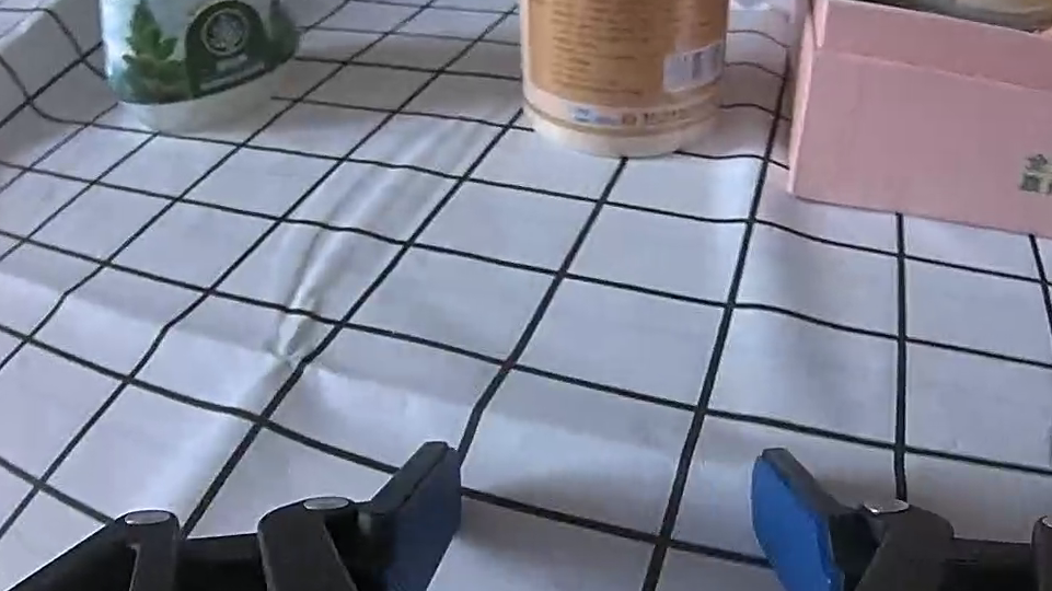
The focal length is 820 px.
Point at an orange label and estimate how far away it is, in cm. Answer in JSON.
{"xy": [629, 11], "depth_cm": 24.3}
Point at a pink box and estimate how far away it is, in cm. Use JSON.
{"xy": [1040, 131], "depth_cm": 21.5}
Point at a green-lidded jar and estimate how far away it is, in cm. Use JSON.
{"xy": [197, 22], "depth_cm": 26.3}
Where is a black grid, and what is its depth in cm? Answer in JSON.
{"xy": [296, 252], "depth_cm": 23.2}
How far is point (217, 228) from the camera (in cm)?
24.1
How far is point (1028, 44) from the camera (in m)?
0.203
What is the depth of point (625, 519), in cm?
15.3
